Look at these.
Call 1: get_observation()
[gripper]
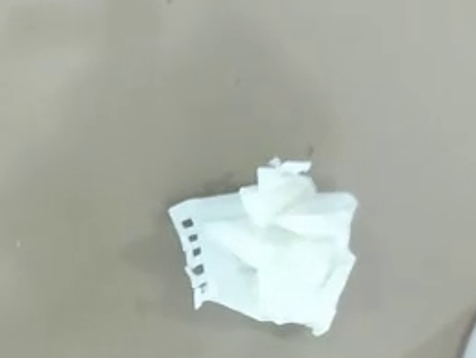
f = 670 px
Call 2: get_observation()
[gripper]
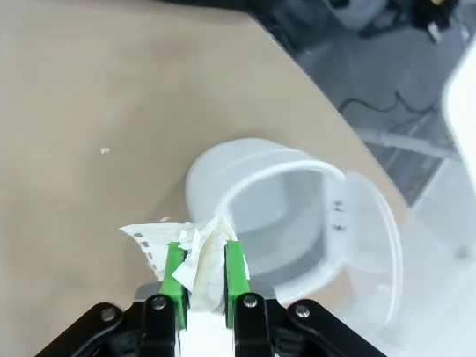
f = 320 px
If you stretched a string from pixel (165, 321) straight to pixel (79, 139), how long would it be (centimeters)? 27.8 centimetres
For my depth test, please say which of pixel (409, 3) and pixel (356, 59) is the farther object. pixel (356, 59)
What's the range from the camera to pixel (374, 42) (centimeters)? 139.0 centimetres
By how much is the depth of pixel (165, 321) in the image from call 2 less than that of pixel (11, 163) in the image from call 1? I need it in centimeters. 17.5 centimetres
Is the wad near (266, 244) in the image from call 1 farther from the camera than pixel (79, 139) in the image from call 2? no
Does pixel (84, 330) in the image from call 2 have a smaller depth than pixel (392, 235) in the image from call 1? yes
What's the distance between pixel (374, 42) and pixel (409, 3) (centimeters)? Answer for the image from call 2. 45.2 centimetres
